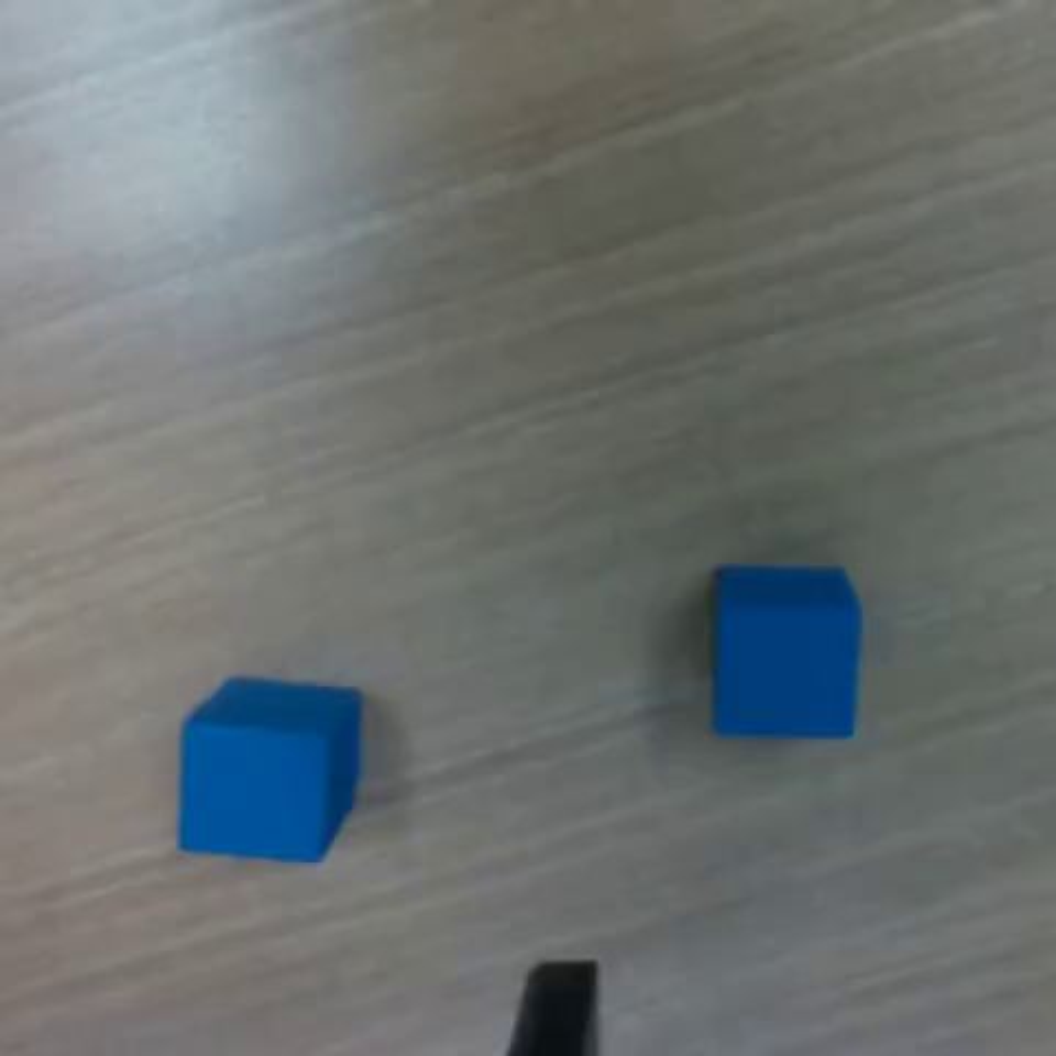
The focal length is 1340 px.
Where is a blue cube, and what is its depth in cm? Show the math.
Location: (271, 749)
Edges: (183, 761), (358, 778)
Apparent span = √((358 - 183)² + (778 - 761)²) = 176 px
Actual span ≈ 3.4 cm
Depth = focal length × actual span / apparent span = 1340 × 3.4 / 176 = 25.9 cm
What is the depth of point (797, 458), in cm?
25.5
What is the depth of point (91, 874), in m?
0.274
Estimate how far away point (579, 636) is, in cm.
26.3
